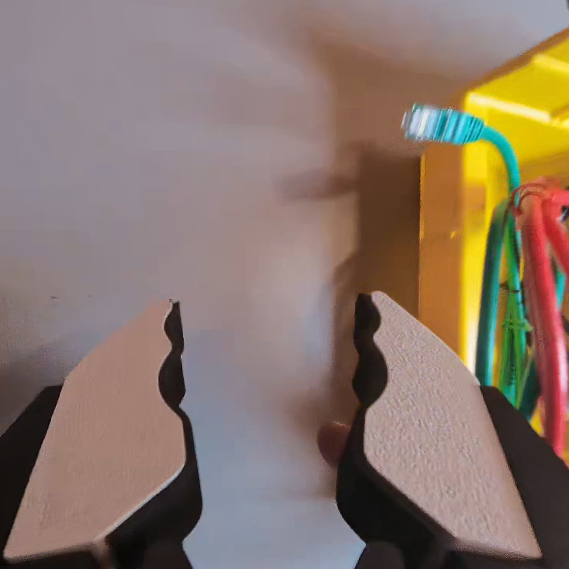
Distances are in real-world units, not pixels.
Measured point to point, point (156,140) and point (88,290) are 7.3 cm apart.
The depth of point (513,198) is 18.6 cm.
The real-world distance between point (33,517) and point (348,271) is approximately 18.5 cm.
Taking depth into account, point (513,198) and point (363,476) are 16.0 cm apart.
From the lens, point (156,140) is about 19.3 cm away.
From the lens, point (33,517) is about 6.0 cm away.
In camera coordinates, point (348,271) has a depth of 22.4 cm.
